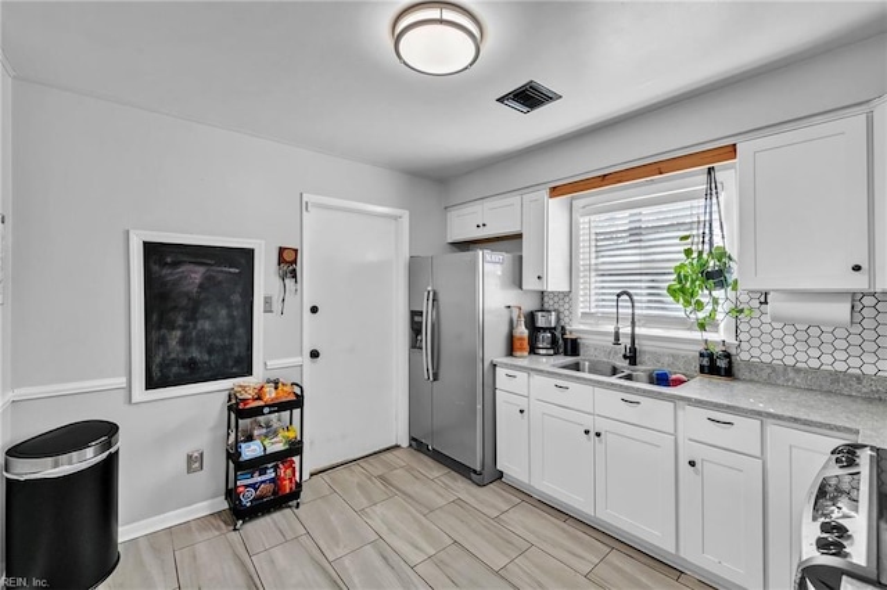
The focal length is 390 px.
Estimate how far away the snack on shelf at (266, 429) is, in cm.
263.7
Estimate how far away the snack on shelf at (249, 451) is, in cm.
241.8
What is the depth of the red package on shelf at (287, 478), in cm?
254.9
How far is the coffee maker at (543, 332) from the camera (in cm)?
311.3
